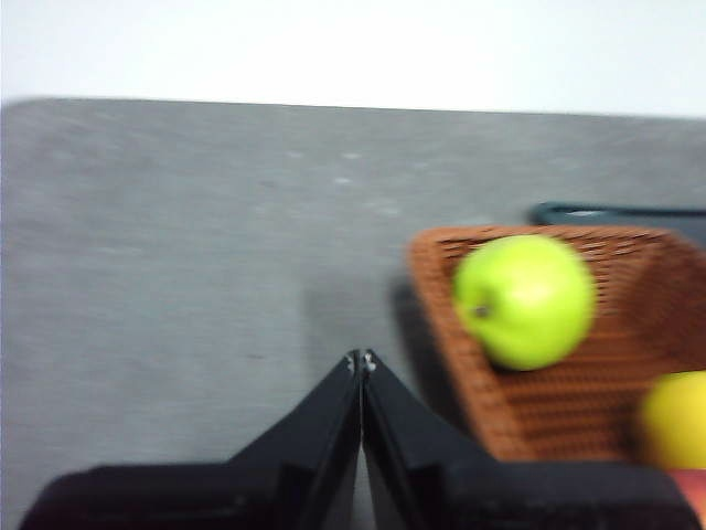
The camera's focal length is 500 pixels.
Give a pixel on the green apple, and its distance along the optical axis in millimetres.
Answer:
(x=526, y=301), 244 mm
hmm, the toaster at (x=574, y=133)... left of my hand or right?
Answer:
I can't see the toaster here.
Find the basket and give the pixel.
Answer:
(x=530, y=410)
